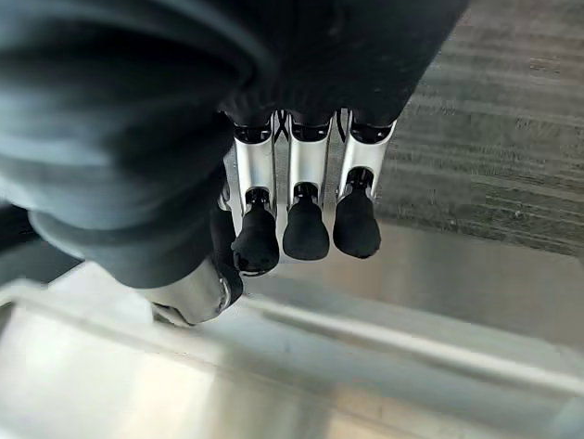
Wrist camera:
**Question:** Given point (x=95, y=261) and point (x=301, y=168), return the one closer to the camera.
**Answer:** Point (x=95, y=261).

**Question:** depth from camera for point (x=570, y=185)
**Answer:** 0.524 m.

**Question:** How much more depth does point (x=482, y=42) have than point (x=323, y=126)?
**Answer:** 0.354 m.

**Question:** Of point (x=540, y=357) and point (x=234, y=109), which has the smaller depth?
**Answer:** Point (x=234, y=109).

**Question:** Calculate the distance from point (x=540, y=357) to point (x=95, y=261).
**Answer:** 0.201 m.

